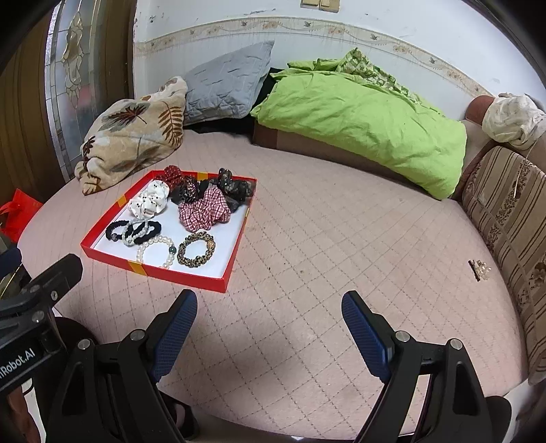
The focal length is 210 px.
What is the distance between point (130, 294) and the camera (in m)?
0.231

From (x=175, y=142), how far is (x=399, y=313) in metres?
0.719

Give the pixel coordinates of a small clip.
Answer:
(477, 269)

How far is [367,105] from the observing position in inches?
19.57

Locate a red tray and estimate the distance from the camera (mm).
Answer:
(218, 284), 244 mm

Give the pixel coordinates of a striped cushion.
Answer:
(505,211)

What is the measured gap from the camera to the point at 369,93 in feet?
1.699

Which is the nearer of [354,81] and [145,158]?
[145,158]

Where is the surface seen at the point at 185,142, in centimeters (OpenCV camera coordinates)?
(-29.5, -32.3, 63.9)

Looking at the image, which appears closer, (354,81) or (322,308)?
(322,308)

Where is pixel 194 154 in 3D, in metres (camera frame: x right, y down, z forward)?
(-0.230, -0.250, 0.581)

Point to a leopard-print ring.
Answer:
(196, 254)

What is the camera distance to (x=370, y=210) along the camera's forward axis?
17.42 inches

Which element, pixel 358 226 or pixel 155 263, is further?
pixel 358 226

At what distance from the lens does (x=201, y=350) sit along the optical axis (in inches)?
7.89

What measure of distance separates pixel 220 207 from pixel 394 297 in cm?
30.5

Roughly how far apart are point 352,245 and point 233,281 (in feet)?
0.711

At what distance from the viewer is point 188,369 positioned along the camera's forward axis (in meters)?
0.183

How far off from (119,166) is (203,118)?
373 mm

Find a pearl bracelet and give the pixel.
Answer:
(155, 252)

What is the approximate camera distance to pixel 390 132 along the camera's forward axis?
0.487 meters

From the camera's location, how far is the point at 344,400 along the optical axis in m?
0.166
